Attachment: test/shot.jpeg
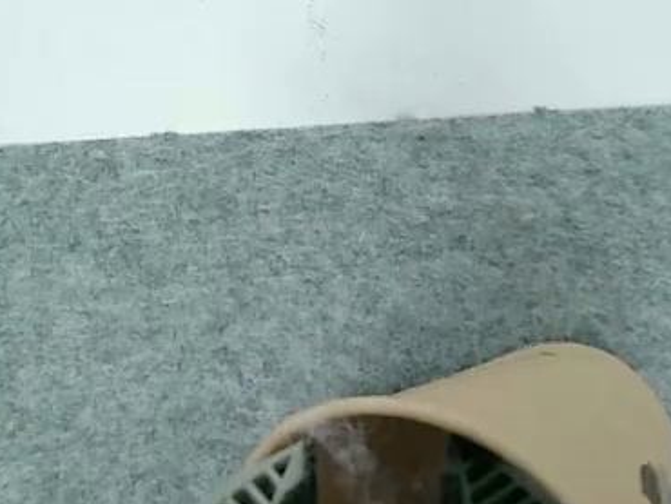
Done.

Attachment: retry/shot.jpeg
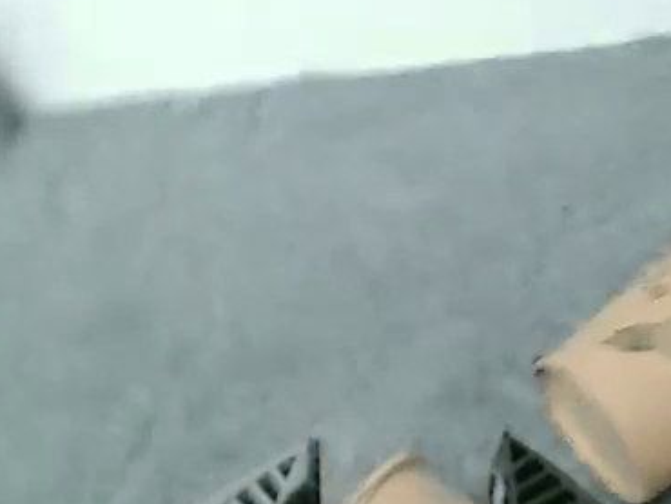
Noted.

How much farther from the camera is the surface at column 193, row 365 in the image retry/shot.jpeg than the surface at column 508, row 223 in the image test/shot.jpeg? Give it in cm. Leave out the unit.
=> 7.3
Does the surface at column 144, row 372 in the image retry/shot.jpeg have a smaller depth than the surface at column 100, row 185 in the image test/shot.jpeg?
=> nope
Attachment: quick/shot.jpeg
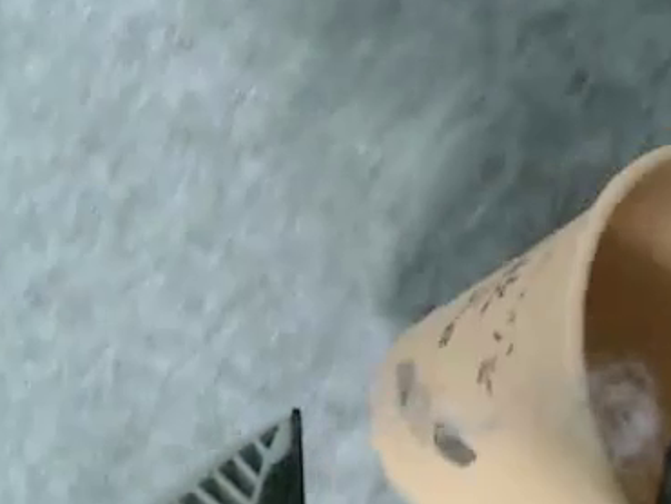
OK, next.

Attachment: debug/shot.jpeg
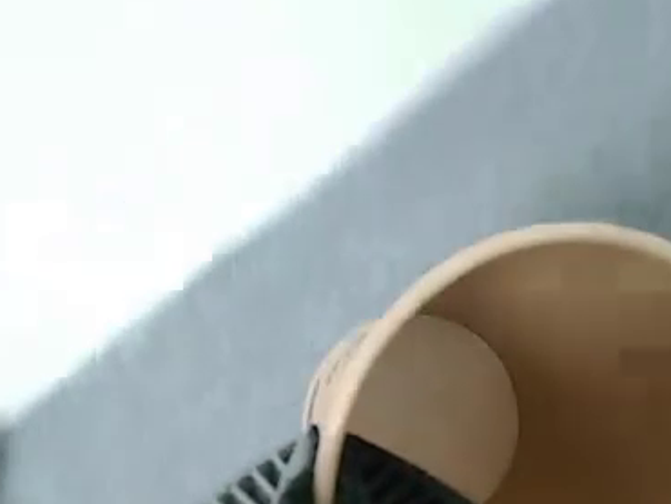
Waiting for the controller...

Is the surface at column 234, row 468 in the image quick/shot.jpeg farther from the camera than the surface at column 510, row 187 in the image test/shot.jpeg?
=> nope
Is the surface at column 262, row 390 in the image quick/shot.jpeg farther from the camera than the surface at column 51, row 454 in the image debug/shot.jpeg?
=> nope
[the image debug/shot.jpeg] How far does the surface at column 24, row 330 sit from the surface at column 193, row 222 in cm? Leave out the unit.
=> 11.5
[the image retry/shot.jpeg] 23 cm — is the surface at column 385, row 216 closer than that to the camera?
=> nope
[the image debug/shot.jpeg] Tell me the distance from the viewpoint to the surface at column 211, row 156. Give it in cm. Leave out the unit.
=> 41.4
